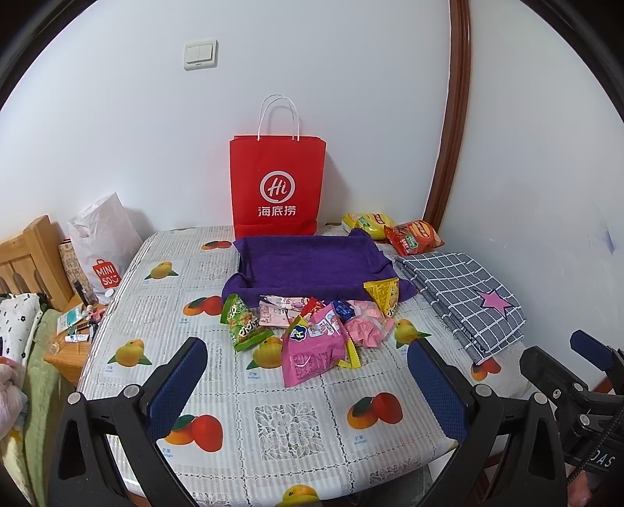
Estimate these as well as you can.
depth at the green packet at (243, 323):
35 centimeters
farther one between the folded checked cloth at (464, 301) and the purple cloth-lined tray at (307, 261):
the purple cloth-lined tray
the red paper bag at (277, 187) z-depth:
55 centimeters
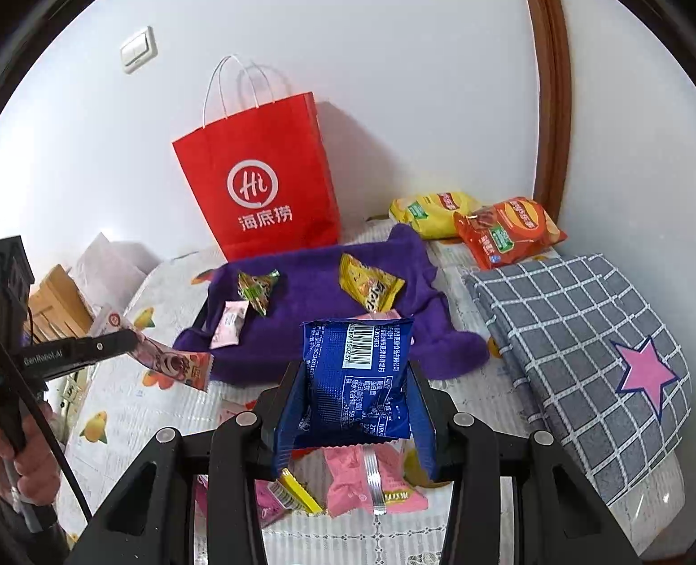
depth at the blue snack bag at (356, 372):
11 centimeters
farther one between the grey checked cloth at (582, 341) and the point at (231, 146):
the point at (231, 146)
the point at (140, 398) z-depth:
30 centimeters
